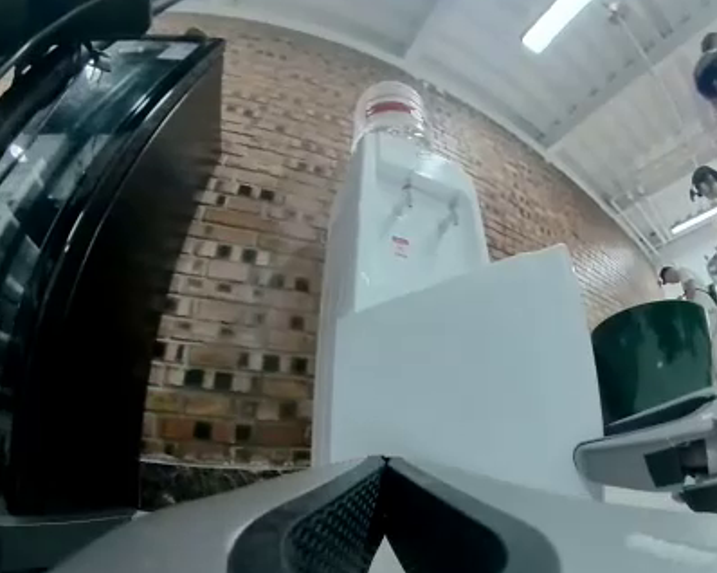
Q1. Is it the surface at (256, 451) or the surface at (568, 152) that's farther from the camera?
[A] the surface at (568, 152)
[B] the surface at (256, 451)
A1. [A]

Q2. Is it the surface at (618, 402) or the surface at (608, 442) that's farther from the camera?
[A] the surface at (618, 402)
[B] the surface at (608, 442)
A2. [A]

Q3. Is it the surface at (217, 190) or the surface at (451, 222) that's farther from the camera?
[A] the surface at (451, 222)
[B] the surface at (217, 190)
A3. [B]

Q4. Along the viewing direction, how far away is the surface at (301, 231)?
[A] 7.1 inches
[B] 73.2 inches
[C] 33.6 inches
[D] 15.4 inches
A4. [C]

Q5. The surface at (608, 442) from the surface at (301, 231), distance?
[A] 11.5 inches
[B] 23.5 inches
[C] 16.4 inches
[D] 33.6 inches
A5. [D]

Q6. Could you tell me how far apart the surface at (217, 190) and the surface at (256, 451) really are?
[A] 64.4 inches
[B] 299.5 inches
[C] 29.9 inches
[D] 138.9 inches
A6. [C]

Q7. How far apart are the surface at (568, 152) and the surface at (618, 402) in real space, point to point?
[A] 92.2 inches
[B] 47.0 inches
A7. [A]

